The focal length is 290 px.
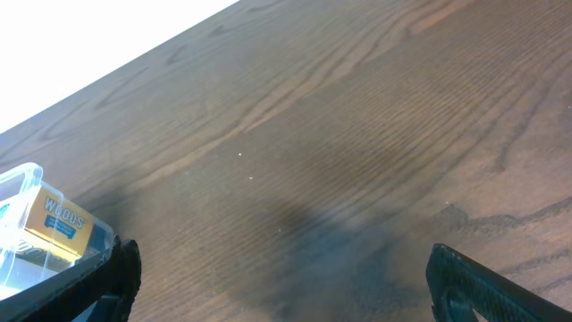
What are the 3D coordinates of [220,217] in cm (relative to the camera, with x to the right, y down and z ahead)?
(-5.6, 5.2, 26.0)

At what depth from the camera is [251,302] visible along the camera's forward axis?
0.677 ft

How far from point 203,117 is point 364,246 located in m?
0.246

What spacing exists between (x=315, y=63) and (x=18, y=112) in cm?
54.6

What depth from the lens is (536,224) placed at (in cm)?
17.8

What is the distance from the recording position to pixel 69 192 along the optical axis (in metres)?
0.353

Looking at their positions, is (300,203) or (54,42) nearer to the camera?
(300,203)

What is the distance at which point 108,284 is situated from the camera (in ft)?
0.259

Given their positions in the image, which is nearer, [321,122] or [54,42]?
[321,122]

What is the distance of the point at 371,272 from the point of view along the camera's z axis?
193 millimetres

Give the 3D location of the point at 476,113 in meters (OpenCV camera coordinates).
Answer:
(0.161, -0.039, 0.239)

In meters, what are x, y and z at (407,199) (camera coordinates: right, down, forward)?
(0.093, 0.029, 0.215)

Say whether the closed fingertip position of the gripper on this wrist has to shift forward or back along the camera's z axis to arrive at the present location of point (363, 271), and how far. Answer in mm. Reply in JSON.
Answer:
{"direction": "forward", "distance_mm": 101}

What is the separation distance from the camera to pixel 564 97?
22.2 centimetres

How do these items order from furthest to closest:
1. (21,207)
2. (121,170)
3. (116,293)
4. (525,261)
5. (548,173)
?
1. (121,170)
2. (21,207)
3. (548,173)
4. (525,261)
5. (116,293)

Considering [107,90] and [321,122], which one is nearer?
[321,122]

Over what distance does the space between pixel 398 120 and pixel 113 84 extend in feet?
1.550

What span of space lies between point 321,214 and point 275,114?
0.437ft

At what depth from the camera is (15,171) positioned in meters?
0.227

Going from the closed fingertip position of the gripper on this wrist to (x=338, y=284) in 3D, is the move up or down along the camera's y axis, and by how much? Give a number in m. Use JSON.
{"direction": "down", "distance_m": 0.050}

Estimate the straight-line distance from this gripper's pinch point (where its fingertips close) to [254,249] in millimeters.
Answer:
143

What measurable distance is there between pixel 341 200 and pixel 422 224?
2.36 inches

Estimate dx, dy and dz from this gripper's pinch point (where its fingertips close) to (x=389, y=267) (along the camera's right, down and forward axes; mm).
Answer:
(70, 37, 97)

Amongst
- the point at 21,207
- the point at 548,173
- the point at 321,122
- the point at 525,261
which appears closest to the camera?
the point at 525,261

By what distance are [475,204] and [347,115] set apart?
0.133 meters

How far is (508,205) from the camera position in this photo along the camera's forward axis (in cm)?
19.0

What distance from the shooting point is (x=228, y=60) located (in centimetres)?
42.1
